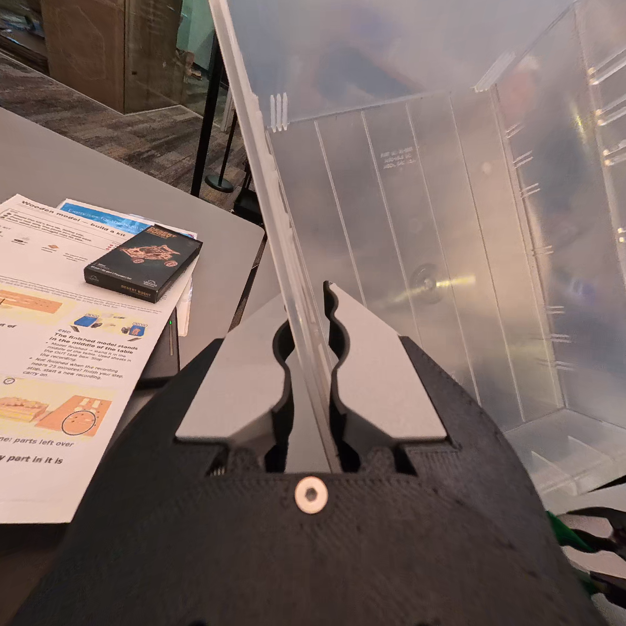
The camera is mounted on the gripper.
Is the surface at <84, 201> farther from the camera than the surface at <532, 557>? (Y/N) Y.
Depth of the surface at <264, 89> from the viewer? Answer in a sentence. The surface at <264, 89> sits about 6.7 in away.
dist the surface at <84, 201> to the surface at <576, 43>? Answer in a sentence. The distance is about 26.6 in.
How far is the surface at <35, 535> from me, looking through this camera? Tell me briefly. 8.2 in from the camera.
